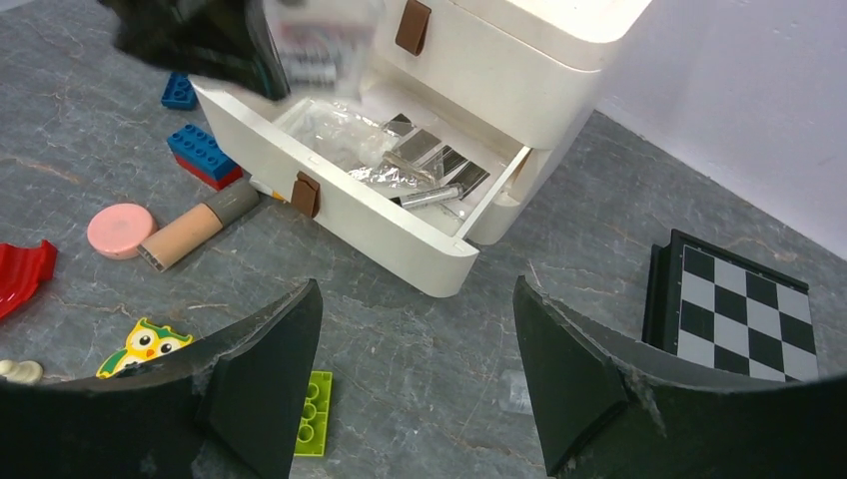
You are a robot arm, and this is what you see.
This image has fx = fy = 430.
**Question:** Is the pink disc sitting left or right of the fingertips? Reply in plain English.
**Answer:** Left!

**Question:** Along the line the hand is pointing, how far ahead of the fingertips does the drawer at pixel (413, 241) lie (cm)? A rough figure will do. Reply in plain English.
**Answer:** Approximately 11 centimeters.

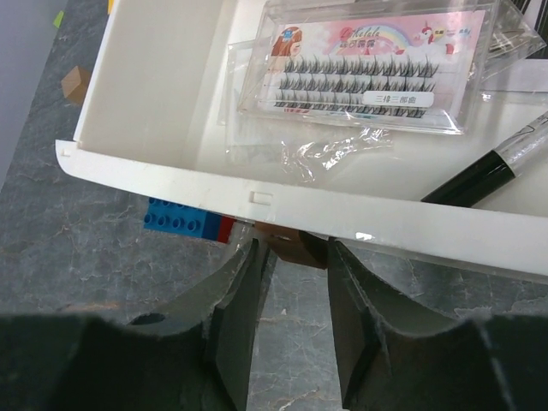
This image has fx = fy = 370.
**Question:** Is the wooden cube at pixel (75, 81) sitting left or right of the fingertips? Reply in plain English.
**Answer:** Left!

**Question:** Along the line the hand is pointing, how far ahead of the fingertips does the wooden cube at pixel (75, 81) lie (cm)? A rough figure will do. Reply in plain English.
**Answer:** Approximately 29 centimeters.

